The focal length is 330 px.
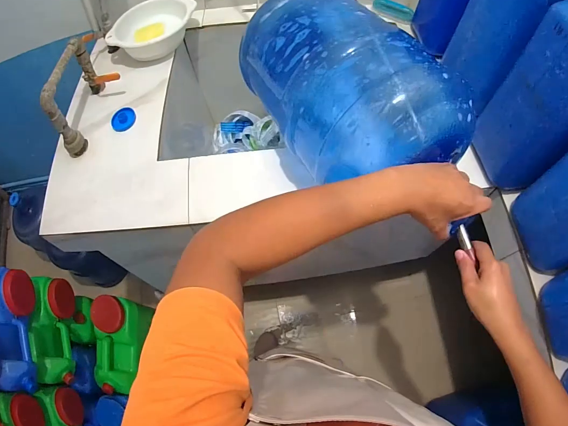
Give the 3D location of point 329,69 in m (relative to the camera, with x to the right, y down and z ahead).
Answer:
(0.051, -0.173, 0.373)

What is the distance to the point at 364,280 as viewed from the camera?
142.8cm

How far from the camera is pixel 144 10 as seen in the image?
65.4cm

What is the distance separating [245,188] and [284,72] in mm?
217

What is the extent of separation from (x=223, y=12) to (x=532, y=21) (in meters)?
0.736

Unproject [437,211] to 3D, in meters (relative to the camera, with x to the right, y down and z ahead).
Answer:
(0.167, 0.000, 0.337)

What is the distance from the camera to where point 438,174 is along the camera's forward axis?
0.337 metres

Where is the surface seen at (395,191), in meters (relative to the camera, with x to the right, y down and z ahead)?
(0.113, -0.021, 0.325)

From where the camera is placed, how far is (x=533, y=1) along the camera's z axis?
332 mm

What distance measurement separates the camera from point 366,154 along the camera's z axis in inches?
14.51

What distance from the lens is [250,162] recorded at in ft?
1.911

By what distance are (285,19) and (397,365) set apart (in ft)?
4.257

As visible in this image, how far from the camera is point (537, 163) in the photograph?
17.13 inches

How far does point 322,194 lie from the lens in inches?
12.66

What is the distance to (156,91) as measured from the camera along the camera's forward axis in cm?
65.9
